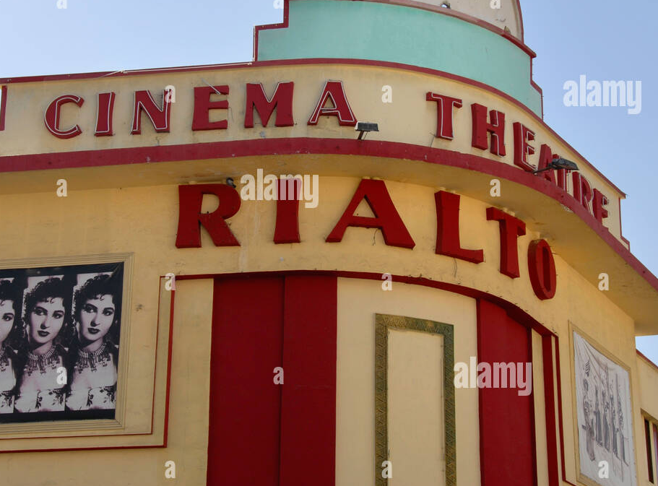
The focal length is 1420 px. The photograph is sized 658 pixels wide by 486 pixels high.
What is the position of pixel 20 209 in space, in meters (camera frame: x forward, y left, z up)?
(21.52, 4.69, 0.50)

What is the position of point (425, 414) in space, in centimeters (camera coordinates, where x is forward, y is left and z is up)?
(2013, -136, -242)

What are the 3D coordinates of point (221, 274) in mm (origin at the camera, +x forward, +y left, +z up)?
(20498, 1552, -448)

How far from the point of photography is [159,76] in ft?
71.1

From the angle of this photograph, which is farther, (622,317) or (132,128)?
(622,317)

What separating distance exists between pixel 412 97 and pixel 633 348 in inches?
308

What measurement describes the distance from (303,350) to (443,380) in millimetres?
2079

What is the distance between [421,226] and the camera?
2089 centimetres

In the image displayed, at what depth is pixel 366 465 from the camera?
1956 cm

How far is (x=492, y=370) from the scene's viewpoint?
21063 mm

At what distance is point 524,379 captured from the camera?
71.5ft

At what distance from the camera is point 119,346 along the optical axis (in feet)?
66.9

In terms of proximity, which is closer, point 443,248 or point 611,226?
point 443,248

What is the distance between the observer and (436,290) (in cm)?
2081

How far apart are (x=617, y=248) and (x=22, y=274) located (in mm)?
9601

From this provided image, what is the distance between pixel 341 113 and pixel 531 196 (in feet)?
10.3

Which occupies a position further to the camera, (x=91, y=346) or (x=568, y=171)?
(x=568, y=171)

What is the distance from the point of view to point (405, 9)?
77.7 feet

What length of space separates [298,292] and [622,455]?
7.68 meters

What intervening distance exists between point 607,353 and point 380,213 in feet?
20.8

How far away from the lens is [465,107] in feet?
71.6
